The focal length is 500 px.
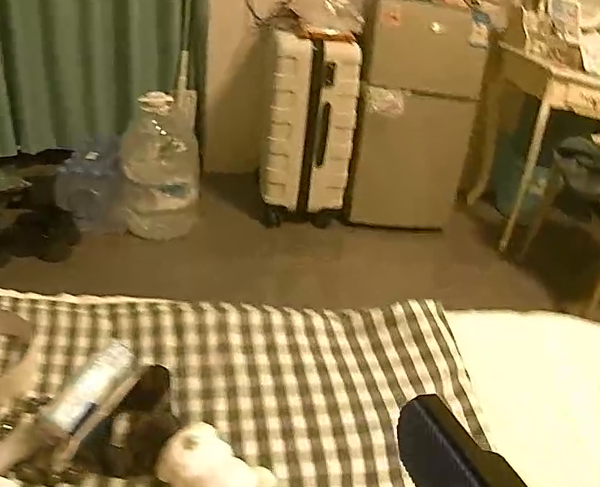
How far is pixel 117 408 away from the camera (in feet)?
0.901

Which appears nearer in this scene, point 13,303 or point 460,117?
point 13,303

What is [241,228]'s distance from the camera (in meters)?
1.633

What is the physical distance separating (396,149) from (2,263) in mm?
1259

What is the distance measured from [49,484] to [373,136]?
1.396m

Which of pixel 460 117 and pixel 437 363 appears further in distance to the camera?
pixel 460 117

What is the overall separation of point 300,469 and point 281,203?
1350 mm

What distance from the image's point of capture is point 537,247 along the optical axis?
176.0 centimetres

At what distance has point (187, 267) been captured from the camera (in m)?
1.436

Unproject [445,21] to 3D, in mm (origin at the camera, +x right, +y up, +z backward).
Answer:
(464, 655, -1364)

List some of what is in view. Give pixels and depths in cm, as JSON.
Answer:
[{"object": "white plush toy", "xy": [214, 470], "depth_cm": 27.3}]

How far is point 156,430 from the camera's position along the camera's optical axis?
29.5 cm

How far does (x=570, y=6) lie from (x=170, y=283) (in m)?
1.746

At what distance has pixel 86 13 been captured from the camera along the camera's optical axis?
63.40 inches

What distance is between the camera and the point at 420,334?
1.360ft

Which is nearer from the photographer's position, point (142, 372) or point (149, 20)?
point (142, 372)

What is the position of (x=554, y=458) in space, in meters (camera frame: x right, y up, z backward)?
(0.212, -0.165, -0.336)

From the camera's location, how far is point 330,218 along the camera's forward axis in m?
1.701
